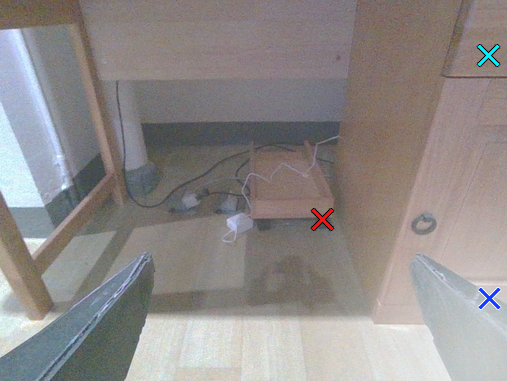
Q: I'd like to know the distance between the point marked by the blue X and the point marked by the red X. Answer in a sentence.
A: The segment joining the point marked by the blue X and the point marked by the red X has a length of 943 millimeters.
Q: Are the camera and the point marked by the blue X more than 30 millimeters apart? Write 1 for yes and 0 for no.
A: 1
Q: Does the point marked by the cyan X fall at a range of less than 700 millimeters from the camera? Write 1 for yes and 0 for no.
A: 1
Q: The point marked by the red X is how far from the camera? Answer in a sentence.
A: The range from the camera to the point marked by the red X is 1005 millimeters.
